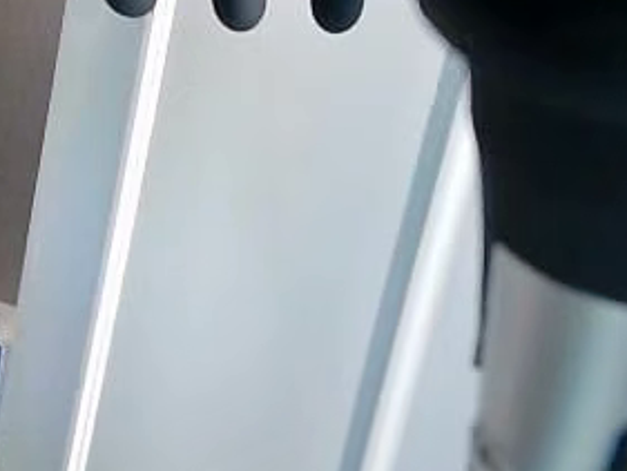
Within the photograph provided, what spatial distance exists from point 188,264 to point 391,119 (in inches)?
3.50

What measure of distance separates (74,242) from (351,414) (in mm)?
135

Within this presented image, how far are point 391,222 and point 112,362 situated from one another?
0.390 feet

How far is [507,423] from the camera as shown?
80 millimetres

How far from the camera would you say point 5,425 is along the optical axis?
309 mm

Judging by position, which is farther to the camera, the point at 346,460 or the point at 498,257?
the point at 346,460

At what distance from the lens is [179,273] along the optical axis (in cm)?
25.3

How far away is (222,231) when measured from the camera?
0.248 meters

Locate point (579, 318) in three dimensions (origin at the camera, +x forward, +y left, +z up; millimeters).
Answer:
(68, -26, -8)

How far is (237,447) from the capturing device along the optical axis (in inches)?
9.76

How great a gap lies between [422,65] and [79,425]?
0.595 ft

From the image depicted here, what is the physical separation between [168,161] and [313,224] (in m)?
0.060

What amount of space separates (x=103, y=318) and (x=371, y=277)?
103 mm

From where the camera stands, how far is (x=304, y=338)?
0.788 ft

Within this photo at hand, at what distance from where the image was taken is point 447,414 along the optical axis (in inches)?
8.99

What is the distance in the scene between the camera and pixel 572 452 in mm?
75

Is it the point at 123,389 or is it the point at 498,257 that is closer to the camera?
the point at 498,257

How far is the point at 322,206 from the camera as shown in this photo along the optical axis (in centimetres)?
23.7

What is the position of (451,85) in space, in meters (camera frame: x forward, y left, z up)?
(0.224, -0.044, 0.048)

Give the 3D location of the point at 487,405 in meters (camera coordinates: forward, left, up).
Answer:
(0.083, -0.021, -0.020)
